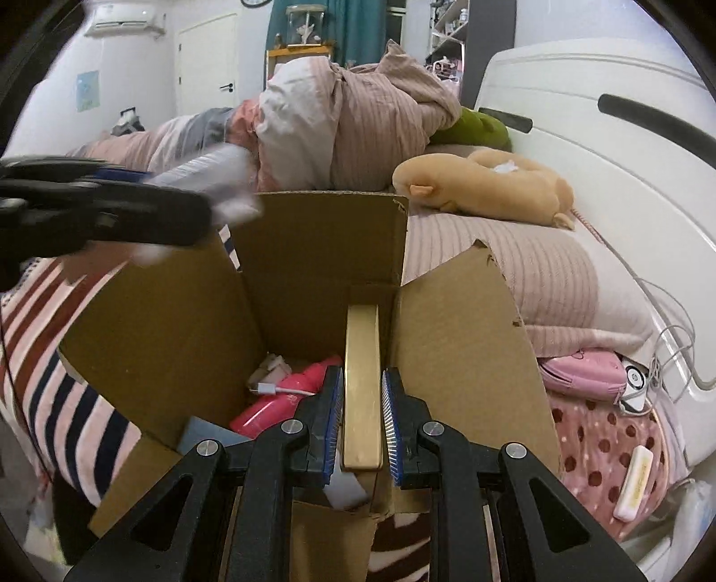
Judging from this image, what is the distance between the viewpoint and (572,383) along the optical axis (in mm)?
219

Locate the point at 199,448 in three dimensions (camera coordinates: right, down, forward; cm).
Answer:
(-4.5, 4.1, 6.1)

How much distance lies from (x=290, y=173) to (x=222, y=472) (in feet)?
1.98

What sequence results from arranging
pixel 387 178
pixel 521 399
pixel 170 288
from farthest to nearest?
pixel 387 178 > pixel 170 288 > pixel 521 399

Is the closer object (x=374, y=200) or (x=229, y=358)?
(x=374, y=200)

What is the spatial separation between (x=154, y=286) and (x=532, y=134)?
946 mm

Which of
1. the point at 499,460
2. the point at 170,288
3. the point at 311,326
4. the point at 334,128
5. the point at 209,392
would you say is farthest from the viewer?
the point at 334,128

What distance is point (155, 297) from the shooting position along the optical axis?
0.13 meters

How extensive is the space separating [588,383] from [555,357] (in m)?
0.06

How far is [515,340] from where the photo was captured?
105mm

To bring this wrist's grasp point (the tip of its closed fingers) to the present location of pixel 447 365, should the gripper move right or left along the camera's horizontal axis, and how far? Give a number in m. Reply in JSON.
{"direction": "right", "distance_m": 0.040}

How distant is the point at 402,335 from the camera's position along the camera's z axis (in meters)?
0.15

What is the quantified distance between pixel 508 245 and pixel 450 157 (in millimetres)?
201

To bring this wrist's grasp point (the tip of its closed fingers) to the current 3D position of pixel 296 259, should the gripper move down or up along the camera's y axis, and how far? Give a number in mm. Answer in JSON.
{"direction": "up", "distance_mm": 70}

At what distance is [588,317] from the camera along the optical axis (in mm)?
234

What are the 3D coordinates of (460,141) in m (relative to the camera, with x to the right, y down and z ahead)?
(0.285, -0.452, 0.627)

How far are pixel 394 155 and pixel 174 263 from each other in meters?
0.52

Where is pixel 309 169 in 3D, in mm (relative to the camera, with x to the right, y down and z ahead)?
(-106, -297, 548)

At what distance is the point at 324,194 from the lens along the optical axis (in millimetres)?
160

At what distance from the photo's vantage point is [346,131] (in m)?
0.48

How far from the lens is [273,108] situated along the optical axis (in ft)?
1.45

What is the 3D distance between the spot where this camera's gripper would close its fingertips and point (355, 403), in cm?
1.8

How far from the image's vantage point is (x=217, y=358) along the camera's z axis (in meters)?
0.20

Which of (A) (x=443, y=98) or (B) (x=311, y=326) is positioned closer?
(B) (x=311, y=326)

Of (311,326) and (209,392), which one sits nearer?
(209,392)

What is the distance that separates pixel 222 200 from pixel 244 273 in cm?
14.7

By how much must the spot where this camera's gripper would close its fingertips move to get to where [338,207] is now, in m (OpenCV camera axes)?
(-0.013, -0.098, 0.036)
